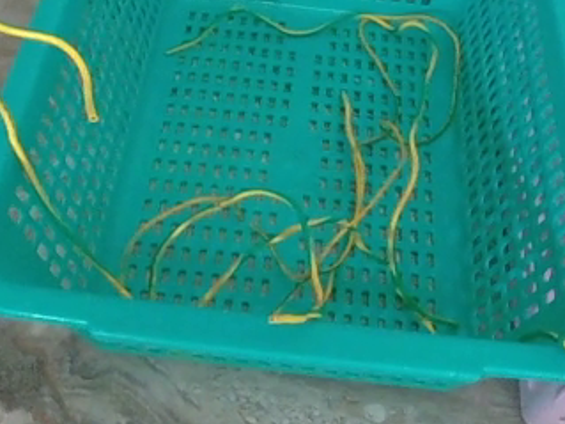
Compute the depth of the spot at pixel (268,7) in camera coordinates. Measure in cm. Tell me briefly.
The estimated depth of the spot at pixel (268,7) from the camera is 50.5 cm.
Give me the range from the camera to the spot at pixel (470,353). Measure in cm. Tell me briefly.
The spot at pixel (470,353) is at a depth of 24.3 cm.
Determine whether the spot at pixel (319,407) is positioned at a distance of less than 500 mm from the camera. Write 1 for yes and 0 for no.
1
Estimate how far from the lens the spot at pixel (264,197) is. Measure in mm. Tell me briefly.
Seen from the camera, the spot at pixel (264,197) lies at a depth of 406 mm.
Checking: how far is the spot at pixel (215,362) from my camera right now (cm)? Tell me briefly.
Relative to the camera, the spot at pixel (215,362) sits at a depth of 34.1 cm.
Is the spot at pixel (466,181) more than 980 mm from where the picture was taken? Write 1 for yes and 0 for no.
0
